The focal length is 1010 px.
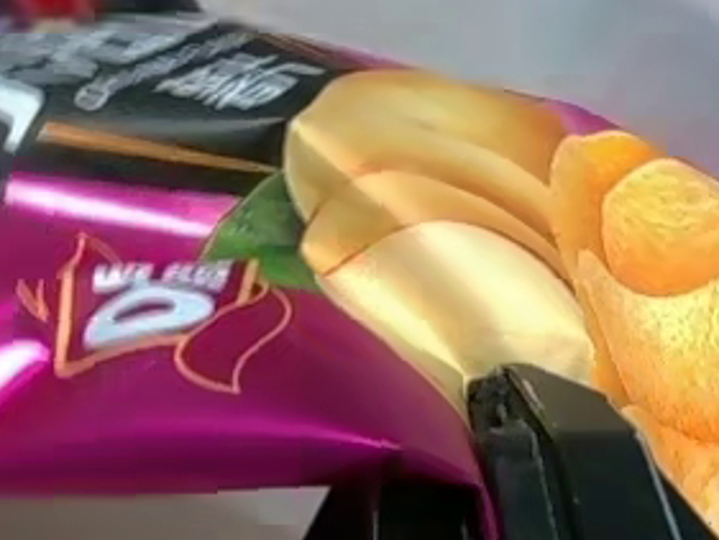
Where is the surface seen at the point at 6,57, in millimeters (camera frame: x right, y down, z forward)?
(-45, -27, 130)

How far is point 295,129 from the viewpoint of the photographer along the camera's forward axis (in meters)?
0.120

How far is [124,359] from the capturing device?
7.8cm

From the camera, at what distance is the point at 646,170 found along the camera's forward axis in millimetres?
132

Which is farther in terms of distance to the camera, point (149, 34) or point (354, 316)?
point (149, 34)

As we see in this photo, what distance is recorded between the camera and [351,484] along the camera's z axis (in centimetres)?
7.1

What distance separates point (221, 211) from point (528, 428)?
0.045 metres

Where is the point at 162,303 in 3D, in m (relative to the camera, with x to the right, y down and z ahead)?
(-0.017, 0.003, 0.088)

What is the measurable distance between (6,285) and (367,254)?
0.120 ft

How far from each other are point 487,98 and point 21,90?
0.195 ft

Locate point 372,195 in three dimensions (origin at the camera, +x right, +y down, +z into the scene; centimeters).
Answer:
(0.1, -0.8, 11.2)

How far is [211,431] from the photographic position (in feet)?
0.231

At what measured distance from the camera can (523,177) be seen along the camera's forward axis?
0.408 ft

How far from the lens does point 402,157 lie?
0.391 ft

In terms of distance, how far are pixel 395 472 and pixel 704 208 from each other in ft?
0.246

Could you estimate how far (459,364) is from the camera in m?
0.102

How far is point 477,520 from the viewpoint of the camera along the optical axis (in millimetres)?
69

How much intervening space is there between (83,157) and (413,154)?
0.124 feet

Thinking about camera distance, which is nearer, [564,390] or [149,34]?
[564,390]
